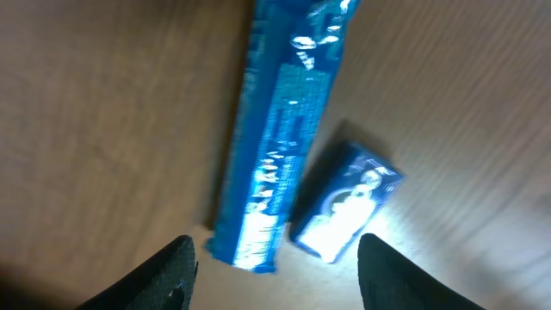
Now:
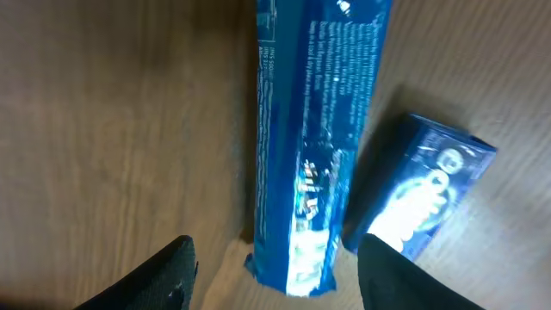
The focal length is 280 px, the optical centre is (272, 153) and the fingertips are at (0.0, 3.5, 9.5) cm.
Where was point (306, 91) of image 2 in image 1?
[273, 109]
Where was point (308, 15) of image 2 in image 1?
[282, 58]
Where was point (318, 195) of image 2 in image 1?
[272, 186]
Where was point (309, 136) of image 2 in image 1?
[271, 140]
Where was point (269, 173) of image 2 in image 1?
[237, 165]
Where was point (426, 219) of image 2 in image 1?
[351, 223]
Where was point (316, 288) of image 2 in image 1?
[259, 266]
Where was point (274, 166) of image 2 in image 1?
[242, 159]
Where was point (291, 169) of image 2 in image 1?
[255, 163]
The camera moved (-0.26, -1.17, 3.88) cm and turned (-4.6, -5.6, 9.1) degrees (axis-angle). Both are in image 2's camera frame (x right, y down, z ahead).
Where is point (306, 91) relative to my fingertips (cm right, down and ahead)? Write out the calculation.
Same point in image 1: (273, 109)
Lens distortion: small, but the shift is too small to rely on once the turn is undone
Estimated depth ≈ 9.8 cm
Right of the camera = (x − centre x) × depth ÷ focal length = (306 − 272) × 9.8 ÷ 280 = 1.2 cm
Down from the camera = (y − centre y) × depth ÷ focal length = (91 − 153) × 9.8 ÷ 280 = -2.2 cm
From the fingertips = (right, down, depth) − fingertips = (1.2, -2.2, 9.8) − (0.0, 3.5, 9.5) = (1.2, -5.7, 0.3) cm
Between the fingers? no
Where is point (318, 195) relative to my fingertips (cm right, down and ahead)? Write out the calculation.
Same point in image 1: (272, 186)
Lens distortion: small
Without the rotation = (272, 186) rotated by (4.6, 5.6, -9.1) degrees = (303, 161)
Disparity in y = 161 − 195 = -34 px
Pixels from centre = 161 − 153 = 8 px
Depth = (focal length × move down − pixels from centre × move ahead) ÷ disparity = (280 × (-1.17) − 8 × 3.88) ÷ (-34) = (-327.6 − 31.04) ÷ (-34) = -358.64 ÷ (-34) = 10.5 cm
Right of the camera = (x − centre x) × depth ÷ focal length = (318 − 272) × 10.5 ÷ 280 = 1.7 cm
Down from the camera = (y − centre y) × depth ÷ focal length = (195 − 153) × 10.5 ÷ 280 = 1.6 cm
From the fingertips = (right, down, depth) − fingertips = (1.7, 1.6, 10.5) − (0.0, 3.5, 9.5) = (1.7, -1.9, 1.0) cm
Between the fingers? no
